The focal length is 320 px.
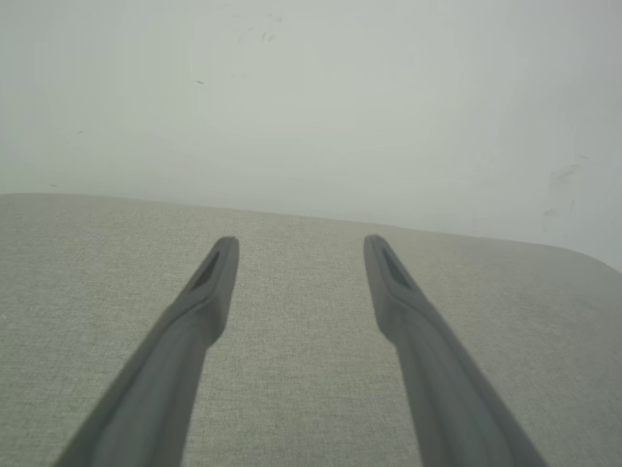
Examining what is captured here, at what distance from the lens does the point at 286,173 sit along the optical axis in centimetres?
65.5

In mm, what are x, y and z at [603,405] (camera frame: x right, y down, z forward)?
(261, 155, 272)

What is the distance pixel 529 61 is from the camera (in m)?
0.599

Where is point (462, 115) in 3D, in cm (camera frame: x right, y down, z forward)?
(31.3, -24.4, 63.9)

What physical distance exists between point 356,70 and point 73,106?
51.3 centimetres

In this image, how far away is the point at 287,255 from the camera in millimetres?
388

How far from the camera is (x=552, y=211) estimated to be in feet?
2.607

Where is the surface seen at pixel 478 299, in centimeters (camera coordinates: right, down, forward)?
(20.0, 7.8, 37.7)

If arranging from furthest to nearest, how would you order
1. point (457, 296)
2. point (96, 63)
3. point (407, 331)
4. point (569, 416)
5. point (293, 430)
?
point (96, 63), point (457, 296), point (569, 416), point (293, 430), point (407, 331)

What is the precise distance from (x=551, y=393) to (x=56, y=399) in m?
0.384

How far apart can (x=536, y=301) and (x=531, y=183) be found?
1.537 ft

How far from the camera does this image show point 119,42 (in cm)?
50.8

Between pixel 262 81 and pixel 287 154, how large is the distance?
141 millimetres

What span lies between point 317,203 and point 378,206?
0.142 meters

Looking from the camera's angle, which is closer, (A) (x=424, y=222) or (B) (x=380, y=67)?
(B) (x=380, y=67)

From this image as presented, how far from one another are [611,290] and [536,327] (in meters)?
0.255

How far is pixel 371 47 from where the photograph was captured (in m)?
0.556

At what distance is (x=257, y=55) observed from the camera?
0.542 meters

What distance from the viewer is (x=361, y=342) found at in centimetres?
28.4

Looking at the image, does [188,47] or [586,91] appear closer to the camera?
[188,47]

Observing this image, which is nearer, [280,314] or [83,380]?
[83,380]

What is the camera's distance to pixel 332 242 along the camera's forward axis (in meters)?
0.442

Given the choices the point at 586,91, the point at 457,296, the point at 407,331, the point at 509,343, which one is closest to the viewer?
the point at 407,331
